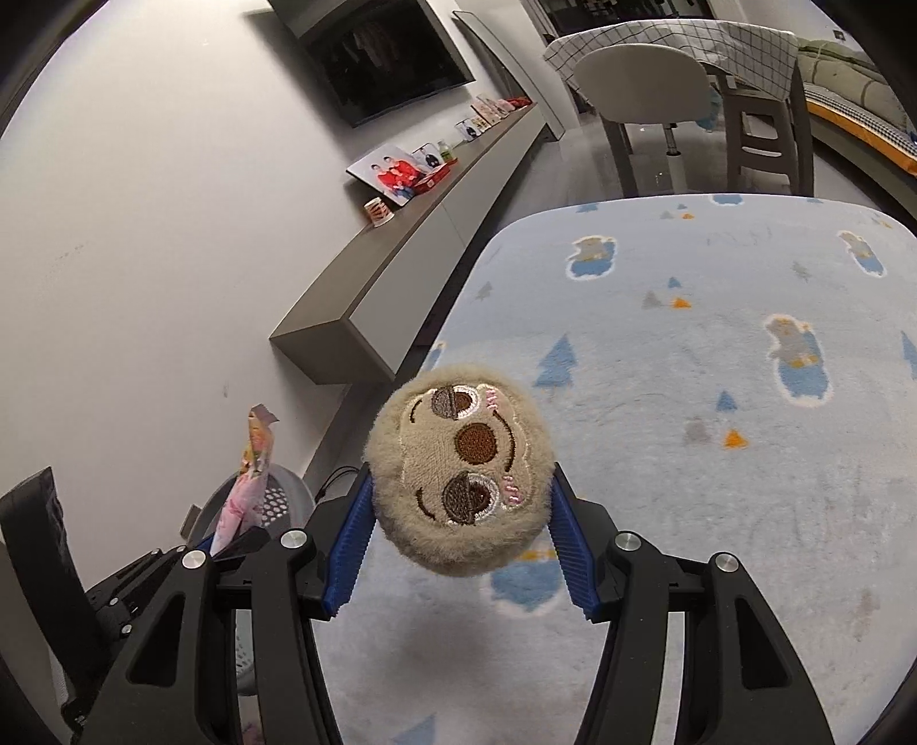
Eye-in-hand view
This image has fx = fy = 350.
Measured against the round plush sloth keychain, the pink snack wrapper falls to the left in the image.
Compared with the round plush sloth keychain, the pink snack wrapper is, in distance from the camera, farther.
